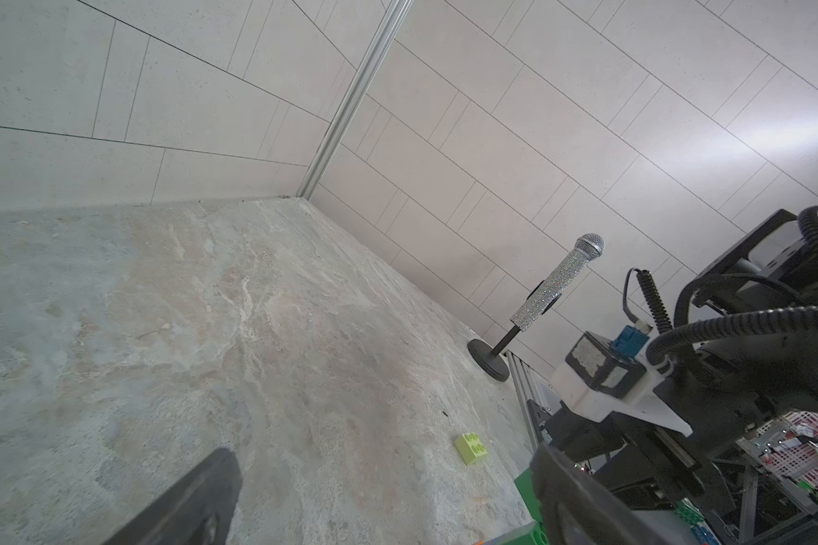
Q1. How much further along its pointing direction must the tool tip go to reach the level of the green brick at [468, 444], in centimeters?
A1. approx. 21.5 cm

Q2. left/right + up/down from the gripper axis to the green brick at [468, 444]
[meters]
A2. right: 0.102 m, down: 0.292 m

